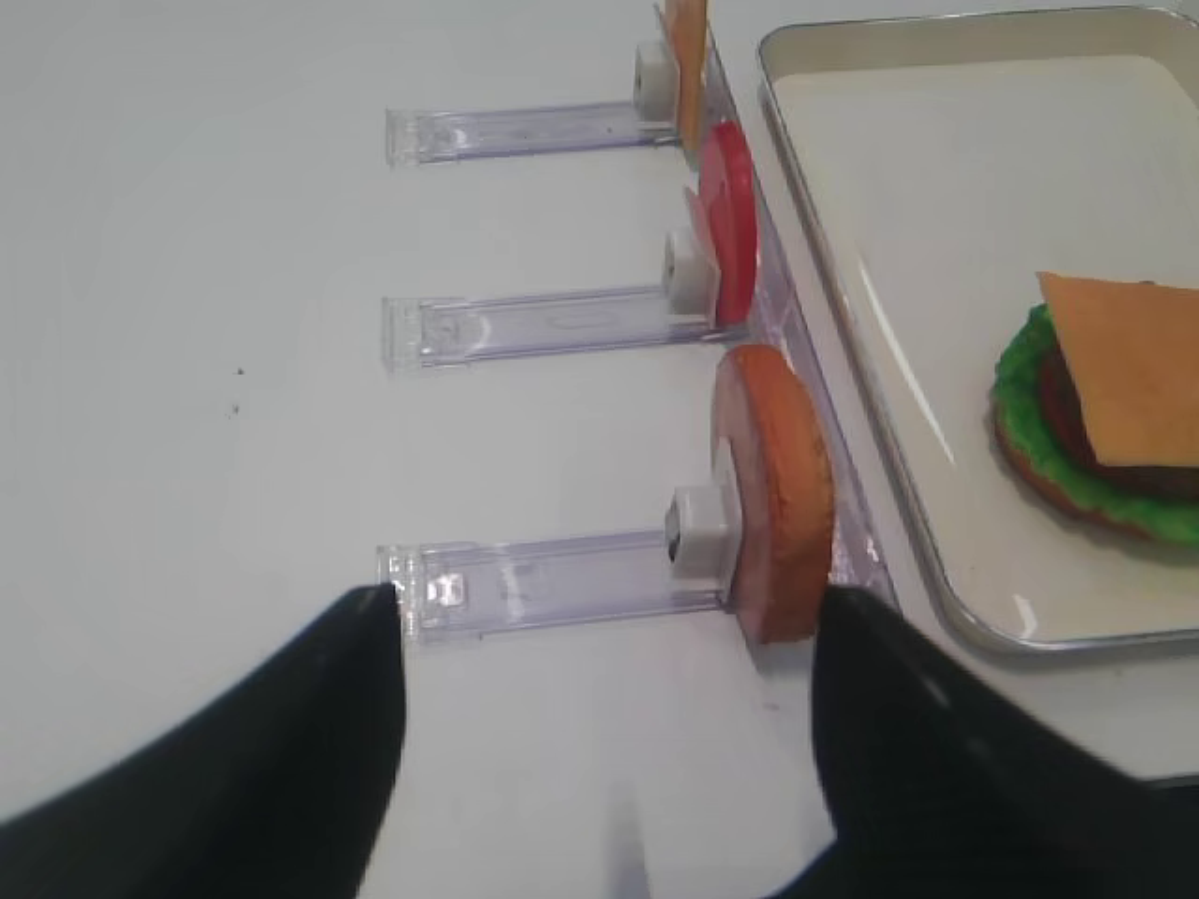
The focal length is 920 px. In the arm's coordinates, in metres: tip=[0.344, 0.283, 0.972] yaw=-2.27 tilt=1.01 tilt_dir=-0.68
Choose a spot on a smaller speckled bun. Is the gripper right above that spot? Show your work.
Smaller speckled bun: at (763, 411)
Going straight down, the gripper lands at: (626, 890)
Gap right in the image ≈ 0.043 m
Gap up in the image ≈ 0.103 m
Image right, in the arm's axes = (cos(yaw), sin(yaw)) = (cos(-2.27), sin(-2.27)) = (-0.644, -0.765)
Image up, in the arm's axes = (-sin(yaw), cos(yaw)) = (0.765, -0.644)
Move = gap right × image right + gap up × image up = 0.043 × (-0.644, -0.765) + 0.103 × (0.765, -0.644) = (0.051, -0.099) m
Target = tip + move = (0.344, 0.283) + (0.051, -0.099) = (0.395, 0.184) m
Distance to move = √(0.051² + (-0.099)²) = 0.111 m
Lined up (within 0.02 m)? 0.111 ≥ 0.02, so no
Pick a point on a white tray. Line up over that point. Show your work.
White tray: at (967, 154)
Going straight down, the gripper lands at: (626, 890)
Gap right in the image ≈ 0.186 m
Gap up in the image ≈ 0.334 m
Image right, in the arm's axes = (cos(yaw), sin(yaw)) = (cos(-2.27), sin(-2.27)) = (-0.644, -0.765)
Image up, in the arm's axes = (-sin(yaw), cos(yaw)) = (0.765, -0.644)
Move = gap right × image right + gap up × image up = 0.186 × (-0.644, -0.765) + 0.334 × (0.765, -0.644) = (0.136, -0.357) m
Target = tip + move = (0.344, 0.283) + (0.136, -0.357) = (0.480, -0.074) m
Distance to move = √(0.136² + (-0.357)²) = 0.382 m
Lined up before moving (within 0.02 m)? 0.382 ≥ 0.02, so no
